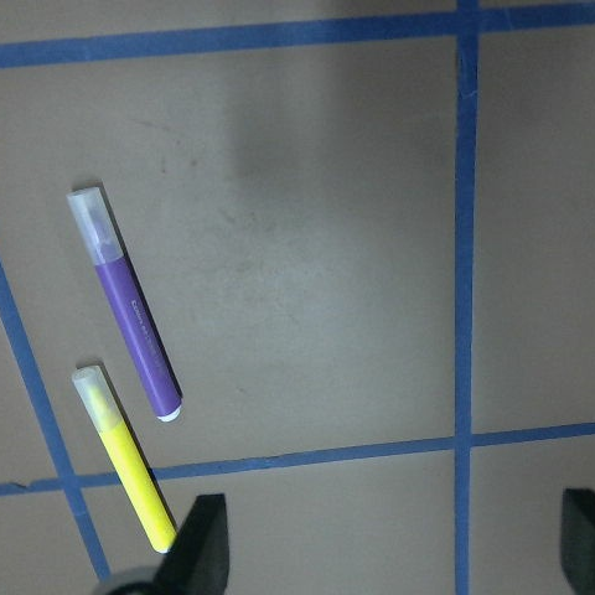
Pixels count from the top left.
**Question:** left or right of the jaws: the purple pen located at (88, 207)
Tell me briefly.
**Answer:** My answer: left.

**Question:** Give the up/down error between the gripper's forward axis and the purple pen, measured in the wrist camera view. Tell me briefly.
**Answer:** Should be 8.8 cm up.

**Question:** Project the fingertip-to-purple pen vector onto the approach axis: how long is it? Tell me briefly.
**Answer:** 12.8 cm.

